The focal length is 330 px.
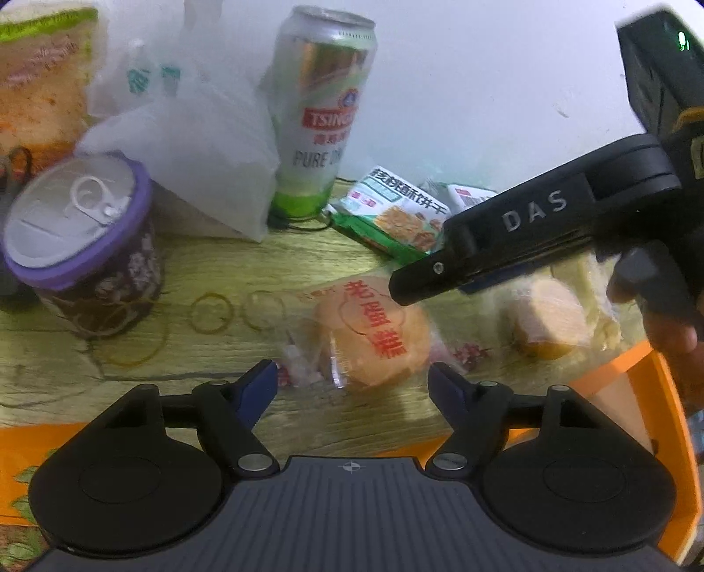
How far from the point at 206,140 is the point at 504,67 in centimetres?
25.8

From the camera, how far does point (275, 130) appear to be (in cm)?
19.4

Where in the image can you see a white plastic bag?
(188, 145)

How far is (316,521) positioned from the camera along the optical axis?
1.76 inches

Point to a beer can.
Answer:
[325, 109]

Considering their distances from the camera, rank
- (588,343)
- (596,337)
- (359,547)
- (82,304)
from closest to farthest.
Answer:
(359,547) < (82,304) < (588,343) < (596,337)

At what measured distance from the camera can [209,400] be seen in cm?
8.5

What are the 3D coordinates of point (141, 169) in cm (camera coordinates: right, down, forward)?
(-12.1, -6.8, 15.1)

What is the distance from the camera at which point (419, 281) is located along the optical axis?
0.130 m

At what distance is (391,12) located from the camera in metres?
0.177

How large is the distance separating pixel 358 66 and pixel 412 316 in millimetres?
154

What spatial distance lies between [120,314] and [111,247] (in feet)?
0.174

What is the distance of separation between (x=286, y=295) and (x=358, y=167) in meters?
0.153

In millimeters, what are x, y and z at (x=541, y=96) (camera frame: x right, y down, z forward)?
(192, -195, 250)

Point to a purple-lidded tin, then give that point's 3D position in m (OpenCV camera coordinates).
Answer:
[79,233], at (-0.132, -0.027, 0.117)

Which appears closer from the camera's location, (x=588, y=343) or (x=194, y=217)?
(x=194, y=217)

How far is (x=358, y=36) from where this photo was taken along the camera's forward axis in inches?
5.85

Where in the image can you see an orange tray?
(651,395)

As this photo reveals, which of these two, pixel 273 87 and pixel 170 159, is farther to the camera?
pixel 273 87

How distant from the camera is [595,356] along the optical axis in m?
0.271

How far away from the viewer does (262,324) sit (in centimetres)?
20.7
